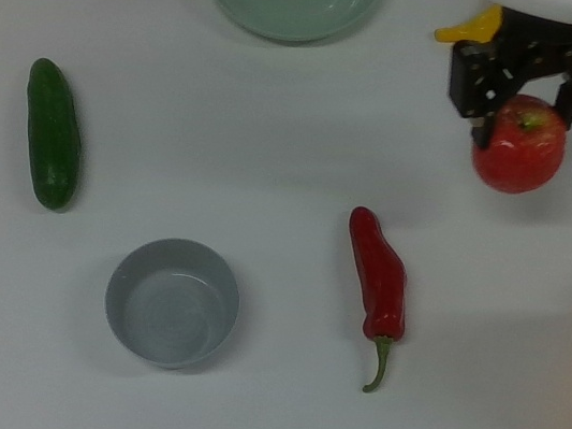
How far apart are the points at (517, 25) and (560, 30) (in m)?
0.03
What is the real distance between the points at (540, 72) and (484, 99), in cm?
4.7
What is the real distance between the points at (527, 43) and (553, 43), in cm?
2.9
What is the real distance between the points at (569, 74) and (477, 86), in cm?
7.7
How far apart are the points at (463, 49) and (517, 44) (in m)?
0.04
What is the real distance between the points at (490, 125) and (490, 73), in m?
0.04
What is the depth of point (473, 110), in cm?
75.6
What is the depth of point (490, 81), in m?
0.76
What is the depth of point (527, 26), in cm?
69.4
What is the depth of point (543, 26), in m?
0.69
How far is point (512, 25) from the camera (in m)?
0.71
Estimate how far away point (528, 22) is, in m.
0.69
